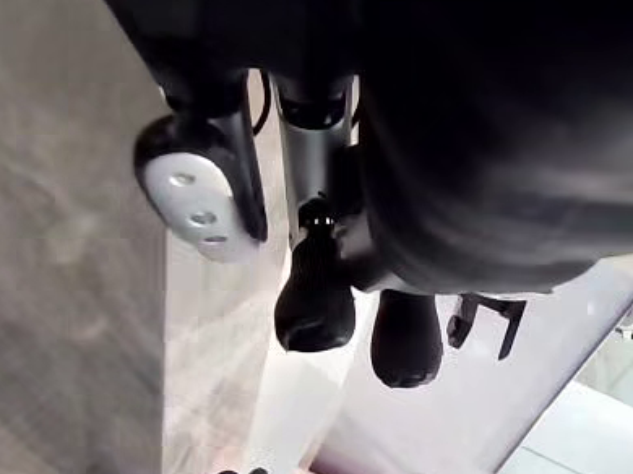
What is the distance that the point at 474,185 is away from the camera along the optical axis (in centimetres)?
5.7

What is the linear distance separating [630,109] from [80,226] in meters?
0.135

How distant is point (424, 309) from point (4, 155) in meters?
0.114

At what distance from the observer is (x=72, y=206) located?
5.50 inches

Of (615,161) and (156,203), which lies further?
(156,203)

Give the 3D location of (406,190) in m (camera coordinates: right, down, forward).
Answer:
(0.012, -0.006, 0.065)

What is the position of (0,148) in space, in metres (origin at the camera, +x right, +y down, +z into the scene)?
(-0.078, -0.021, 0.139)

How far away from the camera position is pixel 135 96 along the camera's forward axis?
115 mm

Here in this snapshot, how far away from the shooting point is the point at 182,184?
90 mm

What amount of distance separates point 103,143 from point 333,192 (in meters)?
0.059

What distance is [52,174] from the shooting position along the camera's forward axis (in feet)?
0.449

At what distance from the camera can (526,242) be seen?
6.3 cm

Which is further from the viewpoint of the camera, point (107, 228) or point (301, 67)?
point (107, 228)

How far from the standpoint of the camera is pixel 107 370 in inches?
6.80

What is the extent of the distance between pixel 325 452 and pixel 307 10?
98.2cm

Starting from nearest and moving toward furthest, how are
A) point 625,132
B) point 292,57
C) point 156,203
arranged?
point 625,132 → point 292,57 → point 156,203

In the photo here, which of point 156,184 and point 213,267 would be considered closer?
point 156,184

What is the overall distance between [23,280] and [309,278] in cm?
10.7

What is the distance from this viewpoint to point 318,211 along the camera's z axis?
10.4 cm

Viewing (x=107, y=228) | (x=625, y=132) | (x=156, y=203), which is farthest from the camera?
(x=107, y=228)

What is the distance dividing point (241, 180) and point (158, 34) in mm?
29

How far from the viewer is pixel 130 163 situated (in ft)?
0.403

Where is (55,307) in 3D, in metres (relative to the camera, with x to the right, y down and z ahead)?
(-0.080, 0.023, 0.165)
